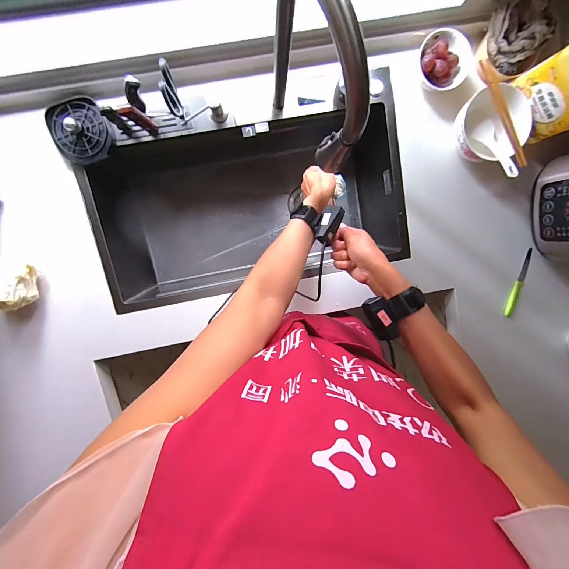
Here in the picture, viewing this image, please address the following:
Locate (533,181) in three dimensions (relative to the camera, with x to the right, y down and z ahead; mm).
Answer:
(602, -249, 668)

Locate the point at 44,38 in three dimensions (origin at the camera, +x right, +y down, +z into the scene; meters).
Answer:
(-0.544, -0.557, 0.627)

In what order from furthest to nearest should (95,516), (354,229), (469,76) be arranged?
(469,76), (354,229), (95,516)

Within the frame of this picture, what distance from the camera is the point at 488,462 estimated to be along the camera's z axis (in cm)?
29.3

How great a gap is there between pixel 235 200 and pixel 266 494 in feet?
3.006

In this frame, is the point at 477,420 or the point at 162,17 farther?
the point at 162,17

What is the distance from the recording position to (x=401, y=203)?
688mm

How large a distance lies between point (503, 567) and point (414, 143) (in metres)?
0.755

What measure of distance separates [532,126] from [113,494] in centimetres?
89.7

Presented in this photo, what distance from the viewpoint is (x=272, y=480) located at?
0.557ft

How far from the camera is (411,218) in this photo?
743 mm

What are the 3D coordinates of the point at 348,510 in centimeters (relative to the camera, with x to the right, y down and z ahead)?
(3.6, 12.5, 15.3)

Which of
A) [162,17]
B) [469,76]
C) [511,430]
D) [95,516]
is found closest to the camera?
[95,516]

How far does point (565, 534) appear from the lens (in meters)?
0.161

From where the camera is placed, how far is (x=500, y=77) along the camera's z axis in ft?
1.936

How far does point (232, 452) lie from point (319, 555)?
0.073 metres

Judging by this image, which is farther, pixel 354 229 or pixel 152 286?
pixel 152 286

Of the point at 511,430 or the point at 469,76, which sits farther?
the point at 469,76

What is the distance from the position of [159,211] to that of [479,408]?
0.898m

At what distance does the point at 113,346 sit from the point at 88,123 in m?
0.518

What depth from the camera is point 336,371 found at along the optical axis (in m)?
0.307

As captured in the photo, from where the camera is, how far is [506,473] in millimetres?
272

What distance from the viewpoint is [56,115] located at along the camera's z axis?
0.585 m
